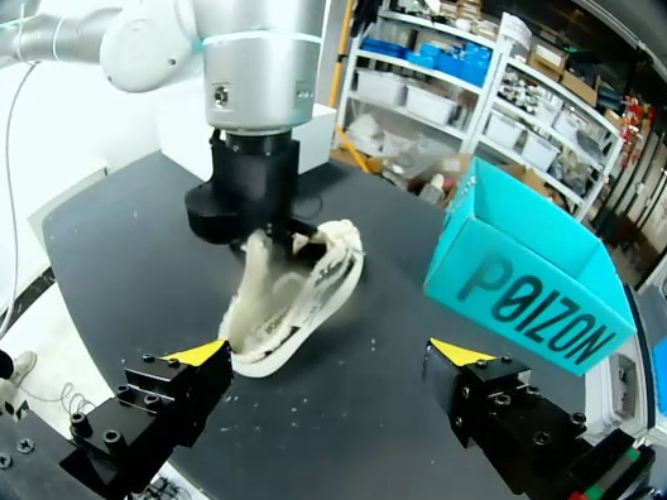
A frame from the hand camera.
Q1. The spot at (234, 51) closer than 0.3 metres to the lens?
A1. yes

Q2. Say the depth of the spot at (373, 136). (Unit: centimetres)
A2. 243.5 centimetres

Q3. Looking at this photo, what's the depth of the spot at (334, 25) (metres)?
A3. 1.679 metres

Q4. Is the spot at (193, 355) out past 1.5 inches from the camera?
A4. yes

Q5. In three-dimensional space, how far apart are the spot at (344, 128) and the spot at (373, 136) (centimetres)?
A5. 32.2 centimetres

